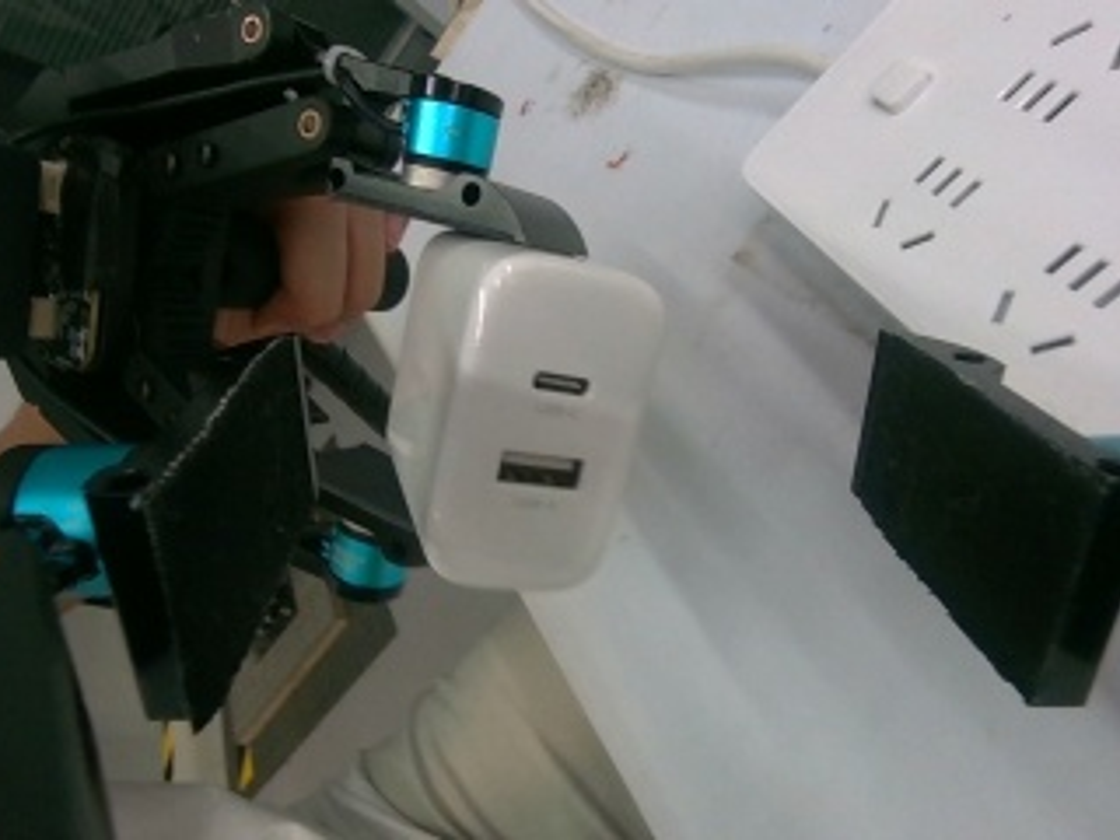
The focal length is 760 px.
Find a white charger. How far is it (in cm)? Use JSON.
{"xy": [533, 323], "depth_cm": 10.0}
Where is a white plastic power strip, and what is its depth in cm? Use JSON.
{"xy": [1016, 159], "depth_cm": 17.3}
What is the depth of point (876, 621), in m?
0.188
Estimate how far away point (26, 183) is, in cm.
15.1
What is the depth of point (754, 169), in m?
0.229
